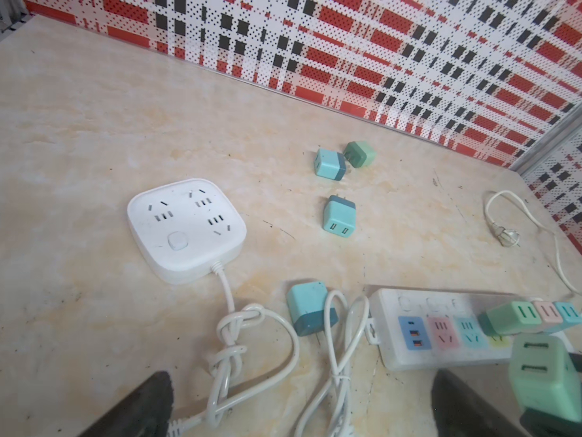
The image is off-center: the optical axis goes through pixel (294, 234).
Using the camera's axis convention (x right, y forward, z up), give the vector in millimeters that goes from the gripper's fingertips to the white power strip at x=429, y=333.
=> (142, 203, -52)
